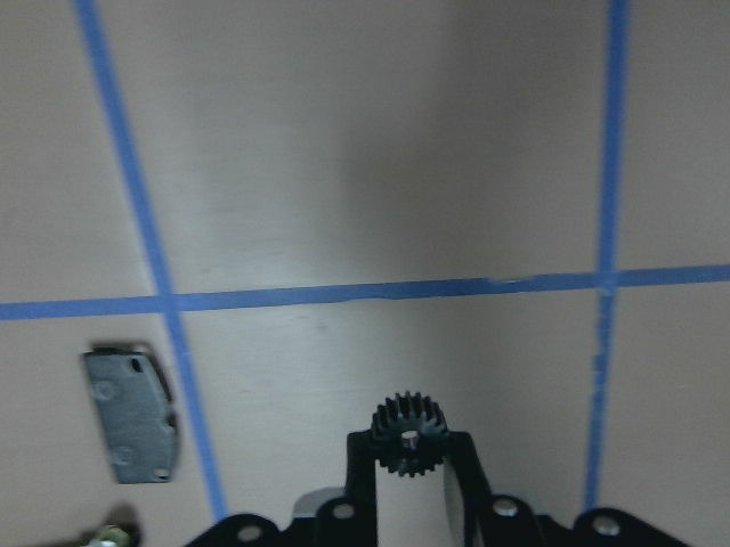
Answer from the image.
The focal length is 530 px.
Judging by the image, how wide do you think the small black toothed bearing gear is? 22 mm
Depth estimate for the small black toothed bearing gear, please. 151 mm
